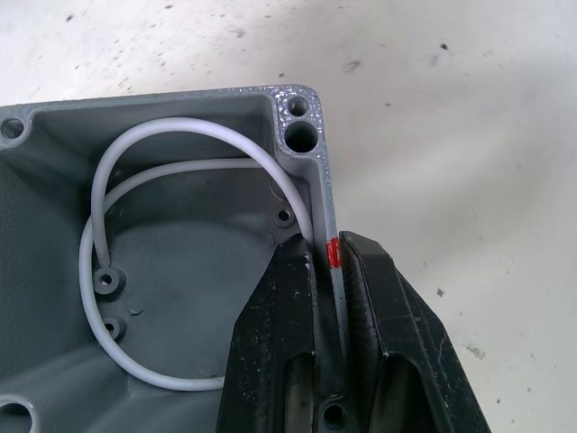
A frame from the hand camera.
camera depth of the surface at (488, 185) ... 11.8 cm
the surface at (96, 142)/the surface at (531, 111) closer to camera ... The surface at (96, 142)
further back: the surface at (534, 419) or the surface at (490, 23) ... The surface at (490, 23)
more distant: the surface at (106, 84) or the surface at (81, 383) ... The surface at (106, 84)
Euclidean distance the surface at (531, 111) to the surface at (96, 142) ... 14.1 cm
